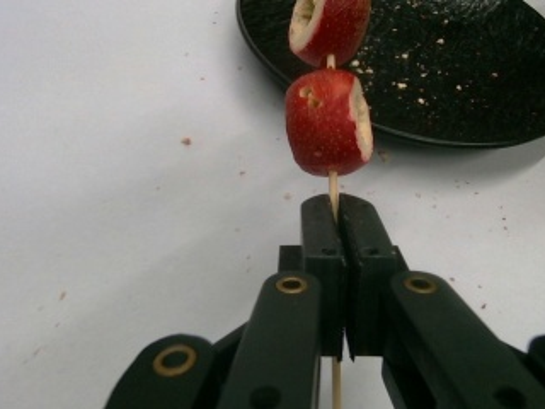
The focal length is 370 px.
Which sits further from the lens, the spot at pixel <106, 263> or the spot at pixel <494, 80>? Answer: spot at pixel <494, 80>
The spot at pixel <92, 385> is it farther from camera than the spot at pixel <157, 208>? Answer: no
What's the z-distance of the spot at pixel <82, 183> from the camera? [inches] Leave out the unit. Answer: 6.4
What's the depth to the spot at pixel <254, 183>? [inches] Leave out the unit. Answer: 6.7
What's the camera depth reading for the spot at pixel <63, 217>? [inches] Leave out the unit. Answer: 6.0
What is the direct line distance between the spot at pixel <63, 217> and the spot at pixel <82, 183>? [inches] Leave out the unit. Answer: 0.7
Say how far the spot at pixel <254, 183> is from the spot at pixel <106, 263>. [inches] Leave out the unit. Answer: 2.7
